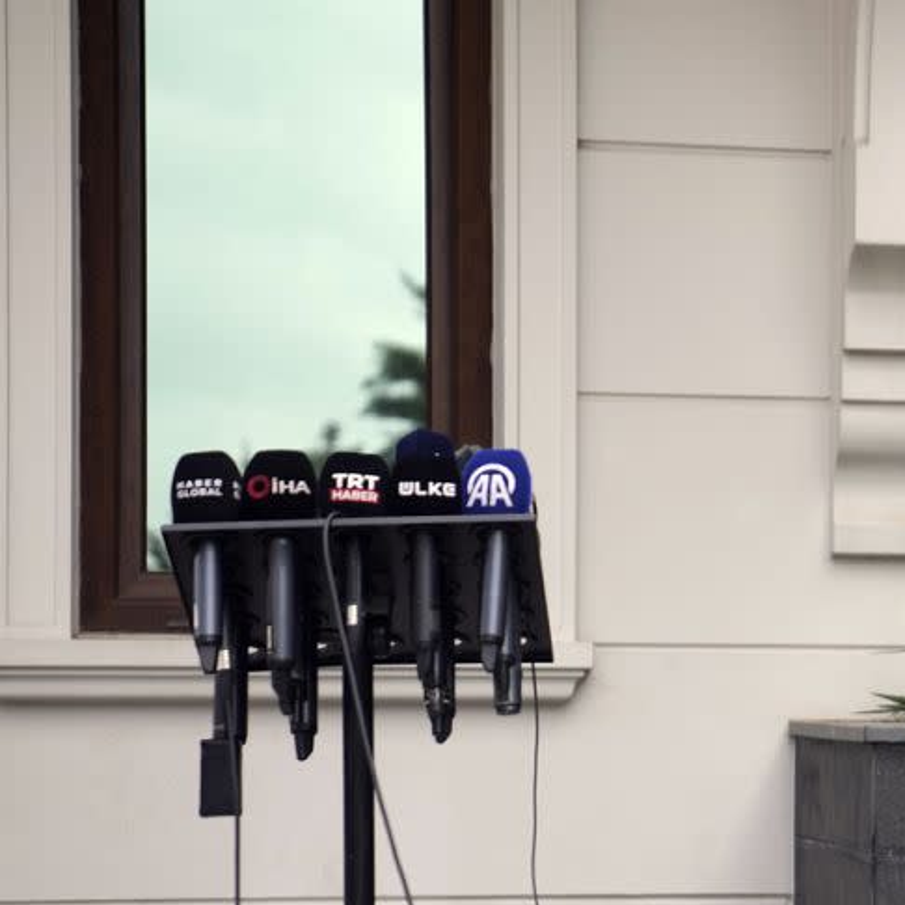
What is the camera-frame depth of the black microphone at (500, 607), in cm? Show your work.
Opposite edges: (492, 448), (514, 714)
True size parallel to the image plane ~ 38.4 cm
Size in the image = sqrt((514 - 492)**2 + (714 - 448)**2) = 267 px
Focal length ~ 4620 px
Depth = focal length * true size / size in the image = 4620 * 38.4 / 267 = 664.4 cm
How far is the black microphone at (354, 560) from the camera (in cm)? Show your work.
Opposite edges: (349, 452), (349, 697)
True size parallel to the image plane ~ 34.9 cm
Size in the image = 697 - 452 = 245 px
Depth = focal length * true size / size in the image = 4620 * 34.9 / 245 = 658.1 cm
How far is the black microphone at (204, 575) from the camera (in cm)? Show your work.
Opposite edges: (209, 451), (204, 672)
True size parallel to the image plane ~ 31.3 cm
Size in the image = sqrt((209 - 204)**2 + (672 - 451)**2) = 221 px
Depth = focal length * true size / size in the image = 4620 * 31.3 / 221 = 654.3 cm
